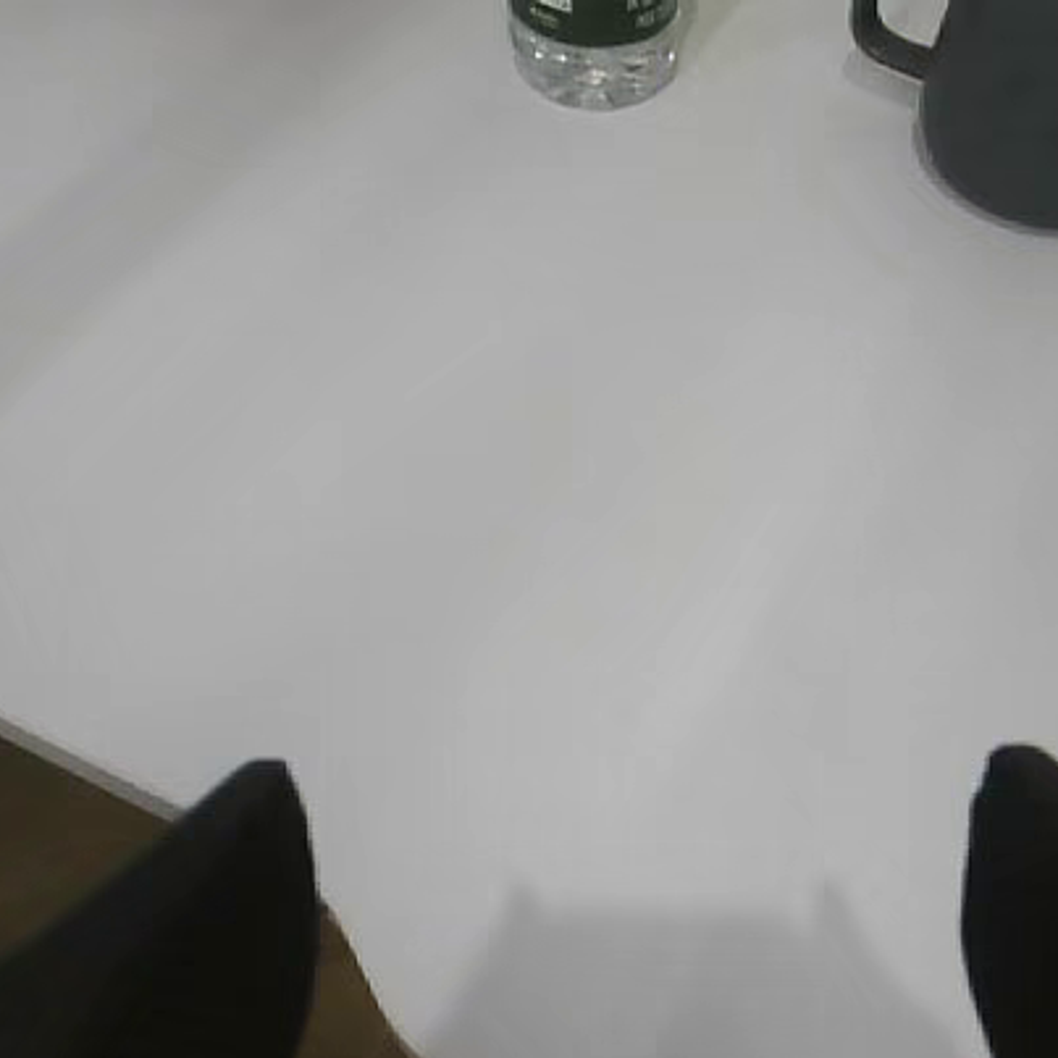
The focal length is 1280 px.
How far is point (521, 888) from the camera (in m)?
0.292
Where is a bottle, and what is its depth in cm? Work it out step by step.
Pixel: (594, 53)
Edges: (515, 55), (676, 55)
Span in pixels = 676 - 515 = 161 px
Physical span ≈ 5.4 cm
Distance = focal length * physical span / span in pixels = 1280 * 5.4 / 161 = 42.9 cm
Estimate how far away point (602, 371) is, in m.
0.378
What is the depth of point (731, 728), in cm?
31.7
